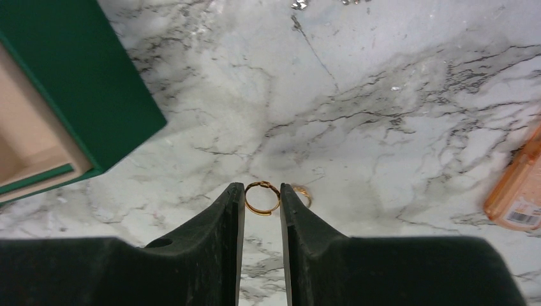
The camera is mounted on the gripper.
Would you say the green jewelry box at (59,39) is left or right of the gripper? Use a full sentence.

Compared with the jaws, the green jewelry box is off to the left.

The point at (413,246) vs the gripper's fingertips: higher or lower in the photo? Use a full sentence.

In the photo, the point at (413,246) appears lower than the gripper's fingertips.

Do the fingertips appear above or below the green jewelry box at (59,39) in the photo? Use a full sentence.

The fingertips appear below the green jewelry box at (59,39) in the photo.

